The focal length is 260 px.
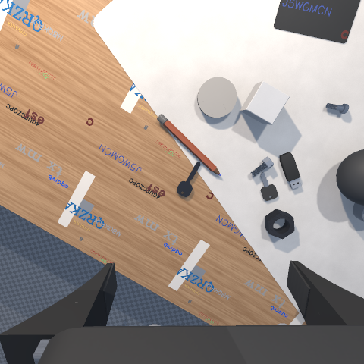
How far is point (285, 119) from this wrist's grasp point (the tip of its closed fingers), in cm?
27.2

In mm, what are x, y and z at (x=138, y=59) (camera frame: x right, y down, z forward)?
(-54, -149, 319)

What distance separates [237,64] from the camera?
32.1 cm

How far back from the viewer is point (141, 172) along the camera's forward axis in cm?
35.2

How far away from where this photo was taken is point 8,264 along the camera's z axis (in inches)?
44.32

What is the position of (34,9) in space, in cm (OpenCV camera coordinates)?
(-17.6, -20.6, 30.7)

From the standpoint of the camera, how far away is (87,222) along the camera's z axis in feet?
1.208

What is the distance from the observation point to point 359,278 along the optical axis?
0.385m

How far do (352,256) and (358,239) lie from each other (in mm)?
26

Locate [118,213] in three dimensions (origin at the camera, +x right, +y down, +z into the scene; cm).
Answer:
(-8.9, 4.4, 36.5)

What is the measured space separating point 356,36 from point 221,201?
0.808 feet

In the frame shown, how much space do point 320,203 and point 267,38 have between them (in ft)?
0.711

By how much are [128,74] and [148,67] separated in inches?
1.04

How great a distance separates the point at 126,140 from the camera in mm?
342

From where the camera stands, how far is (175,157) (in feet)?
1.140

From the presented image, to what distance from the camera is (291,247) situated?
374mm

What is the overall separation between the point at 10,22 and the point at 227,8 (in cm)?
25.9

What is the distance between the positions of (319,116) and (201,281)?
270 mm

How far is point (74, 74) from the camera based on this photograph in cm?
32.3
